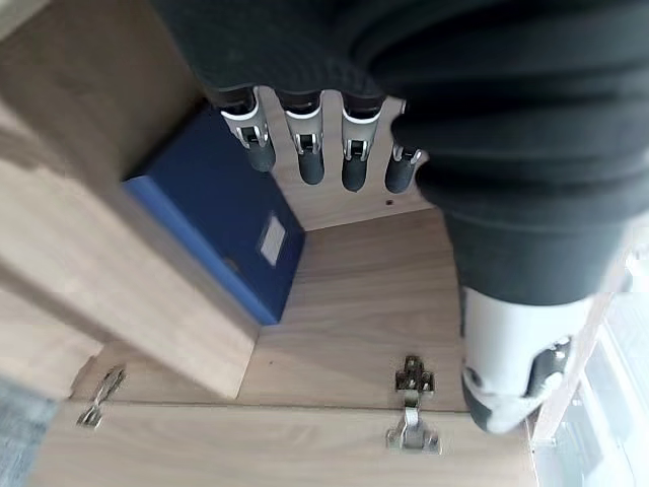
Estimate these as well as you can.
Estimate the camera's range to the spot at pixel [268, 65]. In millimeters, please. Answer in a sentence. Looking through the camera, the spot at pixel [268, 65] is about 72 mm away.
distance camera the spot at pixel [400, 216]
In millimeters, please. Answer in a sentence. The camera is separated from the spot at pixel [400, 216] by 571 mm.
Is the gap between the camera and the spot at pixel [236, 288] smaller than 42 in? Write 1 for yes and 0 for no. 1
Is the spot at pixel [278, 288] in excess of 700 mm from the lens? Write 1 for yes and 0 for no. 0
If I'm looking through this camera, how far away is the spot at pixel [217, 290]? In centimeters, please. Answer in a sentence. The spot at pixel [217, 290] sits 48.1 cm from the camera.
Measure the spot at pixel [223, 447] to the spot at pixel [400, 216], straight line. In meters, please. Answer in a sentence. The segment joining the spot at pixel [223, 447] and the spot at pixel [400, 216] has a length of 0.447 m.
